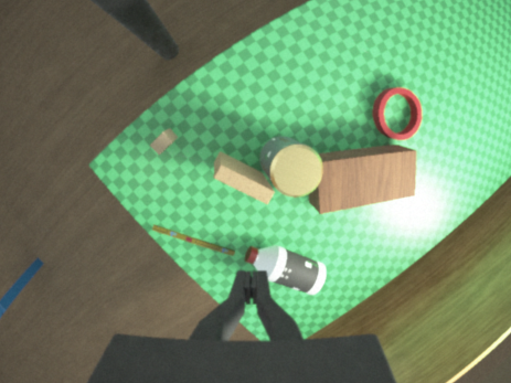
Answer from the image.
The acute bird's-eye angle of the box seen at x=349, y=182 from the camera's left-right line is 8°.
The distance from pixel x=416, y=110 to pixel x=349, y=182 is 0.203 m.
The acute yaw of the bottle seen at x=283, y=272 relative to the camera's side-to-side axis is 27°.
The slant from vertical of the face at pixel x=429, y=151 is 90°.
